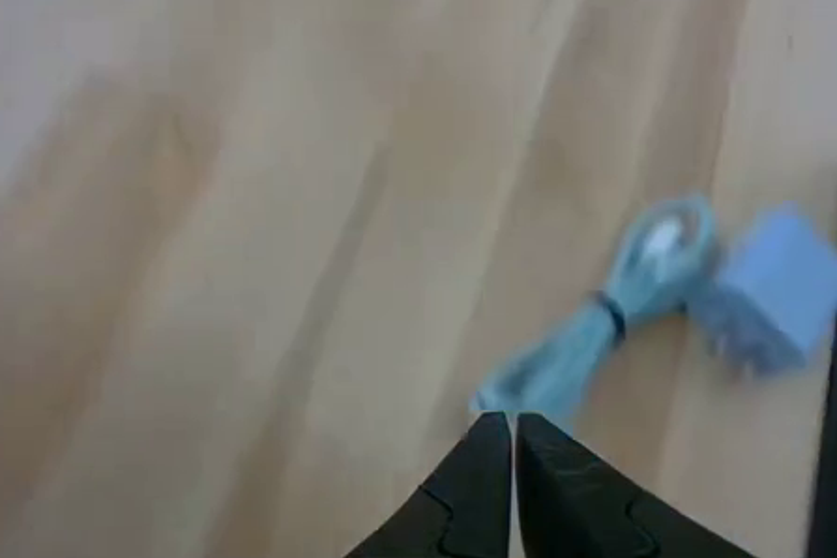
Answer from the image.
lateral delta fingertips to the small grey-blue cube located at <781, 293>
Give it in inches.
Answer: 3.9 inches right.
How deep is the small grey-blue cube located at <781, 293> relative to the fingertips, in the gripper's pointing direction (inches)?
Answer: 4.0 inches.
